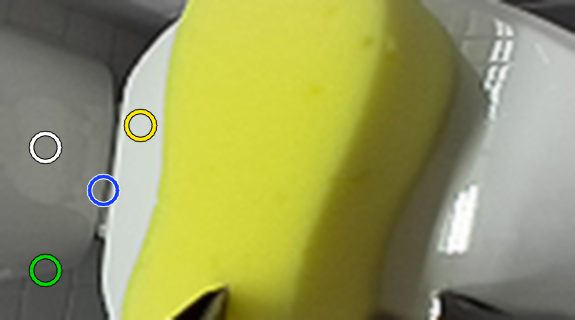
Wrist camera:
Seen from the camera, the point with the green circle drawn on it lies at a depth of 48.2 centimetres.
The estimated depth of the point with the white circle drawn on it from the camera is 40.9 centimetres.
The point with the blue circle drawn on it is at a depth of 47.2 centimetres.
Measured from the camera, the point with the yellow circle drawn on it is 33.6 centimetres away.
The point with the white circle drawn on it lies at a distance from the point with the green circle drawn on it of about 21.3 centimetres.
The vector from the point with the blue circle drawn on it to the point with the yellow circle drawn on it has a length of 20.1 centimetres.
